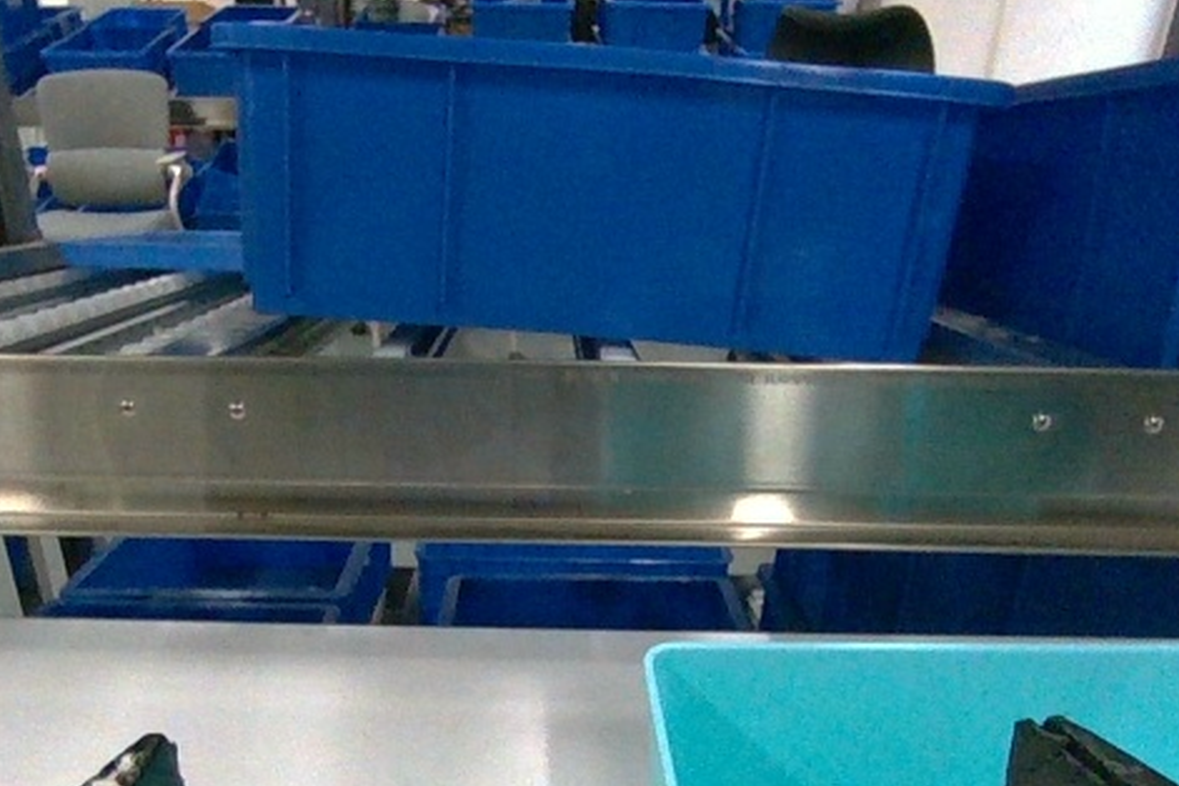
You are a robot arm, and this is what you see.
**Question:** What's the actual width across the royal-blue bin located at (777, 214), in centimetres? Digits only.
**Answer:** 16.5

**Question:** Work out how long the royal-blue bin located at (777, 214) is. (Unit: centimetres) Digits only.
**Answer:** 43.7

